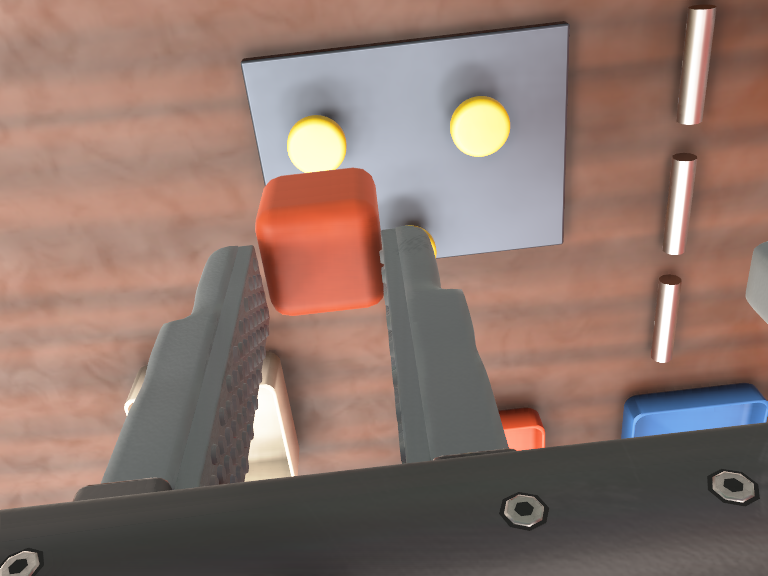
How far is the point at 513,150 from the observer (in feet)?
1.536

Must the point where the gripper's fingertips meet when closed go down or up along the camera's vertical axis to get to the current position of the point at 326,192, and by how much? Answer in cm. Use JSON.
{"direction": "up", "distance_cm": 1.9}

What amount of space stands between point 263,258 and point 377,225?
2.7 centimetres

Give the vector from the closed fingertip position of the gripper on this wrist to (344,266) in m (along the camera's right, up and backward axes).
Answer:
(0.005, 0.002, 0.002)

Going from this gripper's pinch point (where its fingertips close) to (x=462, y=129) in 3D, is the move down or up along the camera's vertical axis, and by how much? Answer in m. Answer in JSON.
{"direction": "up", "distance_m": 0.092}

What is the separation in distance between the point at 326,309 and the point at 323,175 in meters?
0.032

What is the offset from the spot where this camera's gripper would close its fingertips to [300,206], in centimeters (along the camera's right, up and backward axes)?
(-0.5, 1.5, 0.6)

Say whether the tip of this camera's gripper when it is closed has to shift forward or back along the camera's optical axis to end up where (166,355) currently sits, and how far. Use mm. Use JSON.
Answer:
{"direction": "back", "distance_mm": 41}

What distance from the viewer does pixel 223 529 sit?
7.3 centimetres

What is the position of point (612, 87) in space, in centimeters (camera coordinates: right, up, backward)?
(14.7, 12.9, -46.1)

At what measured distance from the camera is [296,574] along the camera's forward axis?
67 mm

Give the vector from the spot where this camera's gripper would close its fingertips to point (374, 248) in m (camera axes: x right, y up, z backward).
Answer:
(0.012, 0.006, 0.002)

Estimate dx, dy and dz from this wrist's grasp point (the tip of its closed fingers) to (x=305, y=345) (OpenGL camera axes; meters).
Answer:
(-0.046, -0.047, -0.385)

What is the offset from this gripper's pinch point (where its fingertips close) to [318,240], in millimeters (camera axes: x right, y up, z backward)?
(-1, 7, 6)

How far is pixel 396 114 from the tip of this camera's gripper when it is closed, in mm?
308

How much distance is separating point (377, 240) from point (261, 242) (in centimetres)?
2.6

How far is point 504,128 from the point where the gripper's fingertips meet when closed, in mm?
296

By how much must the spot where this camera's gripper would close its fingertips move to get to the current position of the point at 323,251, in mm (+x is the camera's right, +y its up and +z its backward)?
(0, 5, 4)

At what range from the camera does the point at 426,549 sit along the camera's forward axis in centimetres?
6.8

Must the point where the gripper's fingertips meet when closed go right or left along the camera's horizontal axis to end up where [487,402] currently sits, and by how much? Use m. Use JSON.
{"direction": "right", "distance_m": 0.029}
